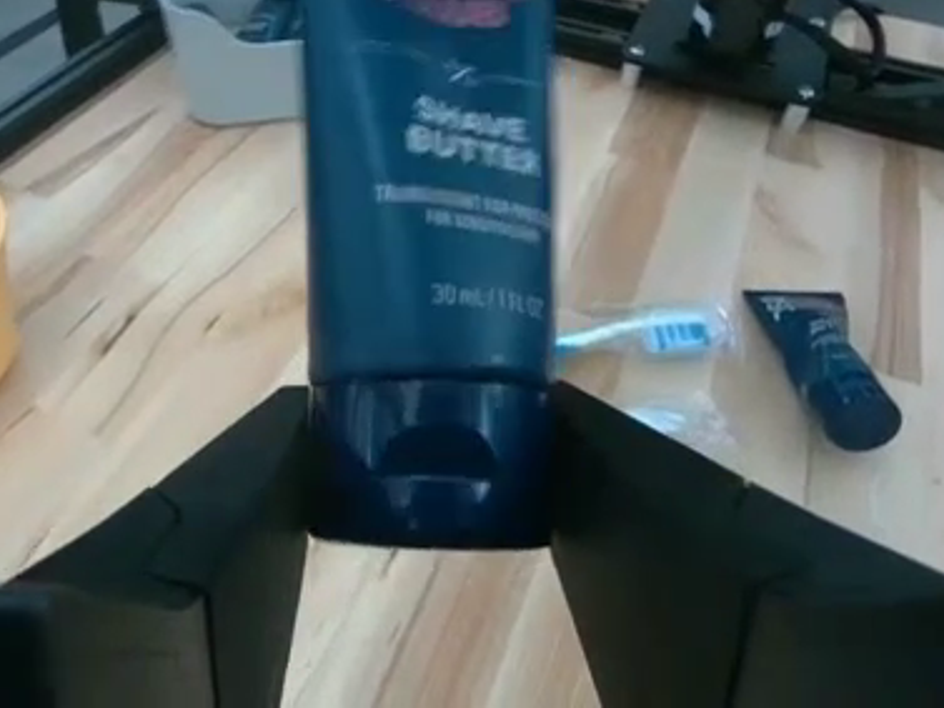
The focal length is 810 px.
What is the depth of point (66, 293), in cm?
40.0
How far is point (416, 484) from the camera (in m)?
0.091
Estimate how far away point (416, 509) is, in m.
0.091
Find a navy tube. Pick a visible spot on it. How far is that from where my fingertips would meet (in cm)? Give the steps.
Where the fingertips would meet: at (430, 408), depth ≈ 11.0 cm
Navy tube: at (426, 3), depth ≈ 9.8 cm
Ahead = object depth − fingertip depth = 9.8 − 11.0 = -1.2 cm
Right of the fingertips ≈ -0.1 cm
Down from the fingertips ≈ -5.1 cm
Straight-line distance = √(ahead² + right² + down²) = √((-1.2)² + (-0.1)² + (-5.1)²) = 5.2 cm
